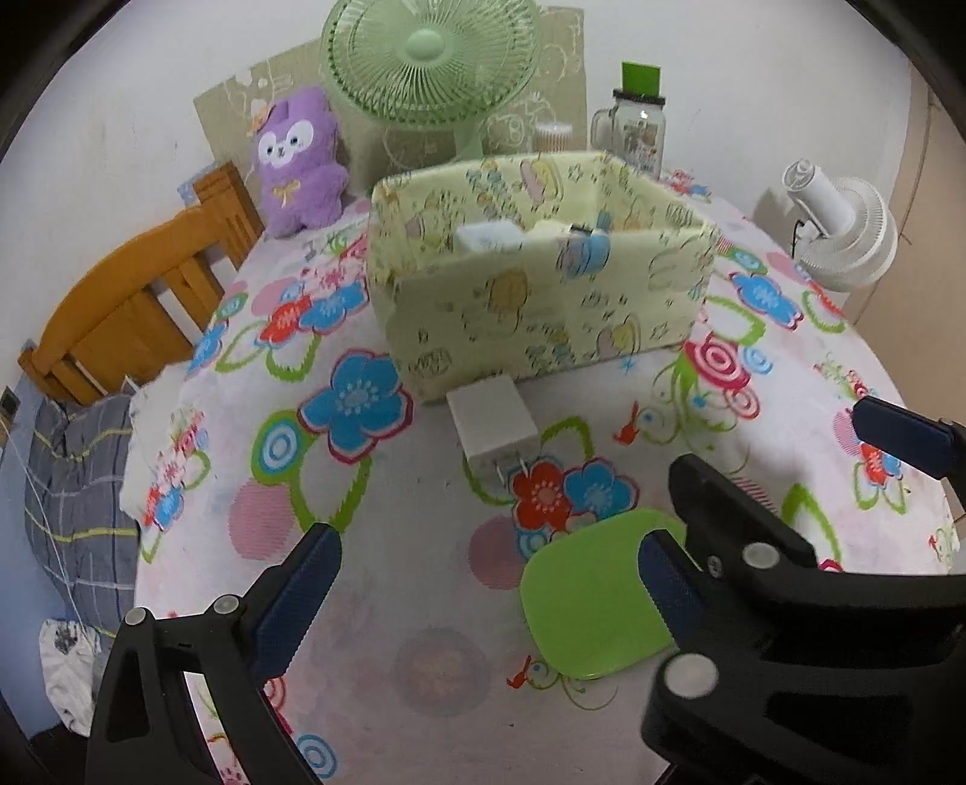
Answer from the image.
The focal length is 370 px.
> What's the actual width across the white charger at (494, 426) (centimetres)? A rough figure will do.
The width across the white charger at (494, 426) works out to 4 cm.
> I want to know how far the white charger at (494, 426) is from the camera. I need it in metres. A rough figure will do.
The estimated depth of the white charger at (494, 426) from the camera is 0.19 m.
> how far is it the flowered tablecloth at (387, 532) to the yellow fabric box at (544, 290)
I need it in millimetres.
Going straight from the flowered tablecloth at (387, 532) to the yellow fabric box at (544, 290) covers 149 mm.
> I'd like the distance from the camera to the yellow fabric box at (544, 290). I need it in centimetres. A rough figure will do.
The depth of the yellow fabric box at (544, 290) is 17 cm.
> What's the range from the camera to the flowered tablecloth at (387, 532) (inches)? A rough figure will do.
The flowered tablecloth at (387, 532) sits 8 in from the camera.
